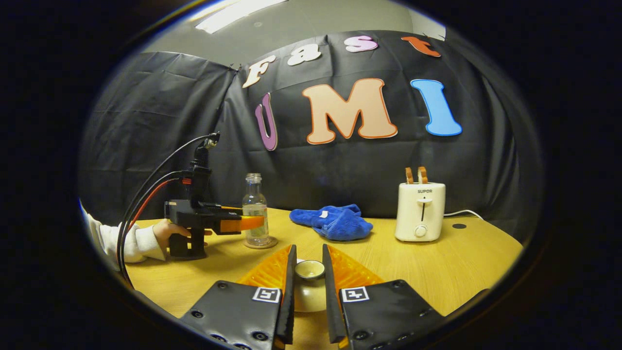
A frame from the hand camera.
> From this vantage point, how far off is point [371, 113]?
It's roughly 55.6 cm from the lens.
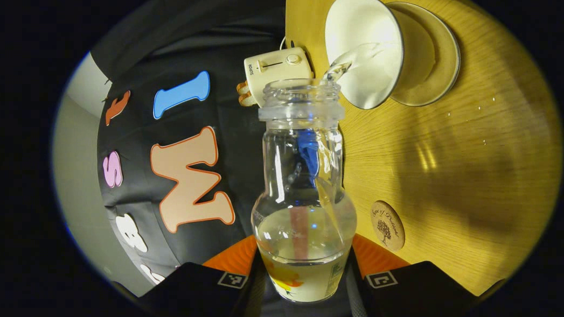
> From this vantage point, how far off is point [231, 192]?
It's roughly 50.0 cm from the lens.
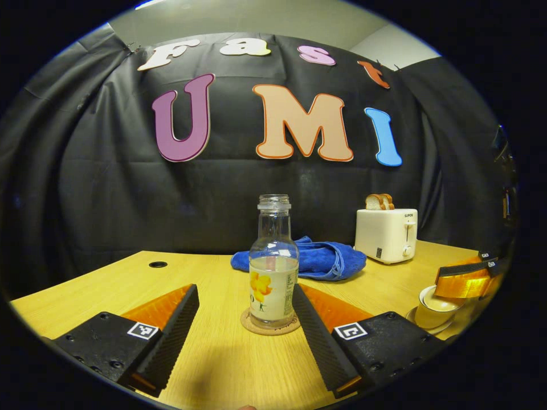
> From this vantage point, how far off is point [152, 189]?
It's roughly 47.1 cm from the lens.
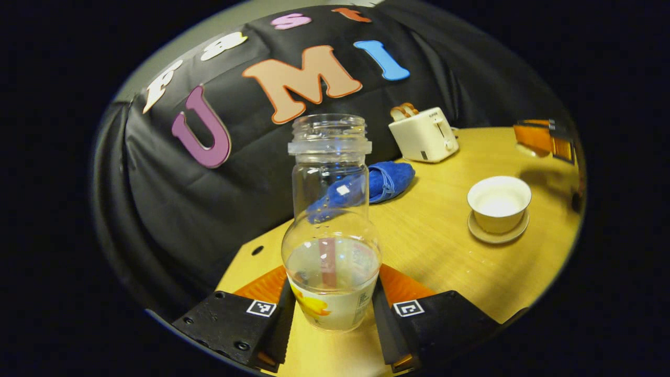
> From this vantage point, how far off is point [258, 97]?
It's roughly 41.3 cm from the lens.
